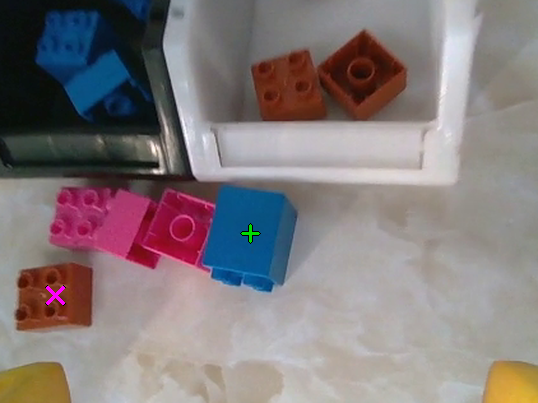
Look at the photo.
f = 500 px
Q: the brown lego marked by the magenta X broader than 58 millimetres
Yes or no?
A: No.
